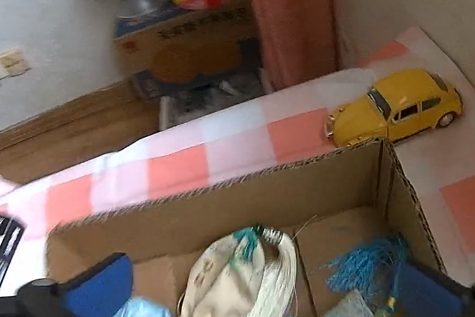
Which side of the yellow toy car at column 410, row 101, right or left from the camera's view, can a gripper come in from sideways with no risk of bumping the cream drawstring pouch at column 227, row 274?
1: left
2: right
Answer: 2
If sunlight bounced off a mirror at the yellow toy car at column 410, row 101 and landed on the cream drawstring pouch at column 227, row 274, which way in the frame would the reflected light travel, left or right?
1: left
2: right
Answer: 1
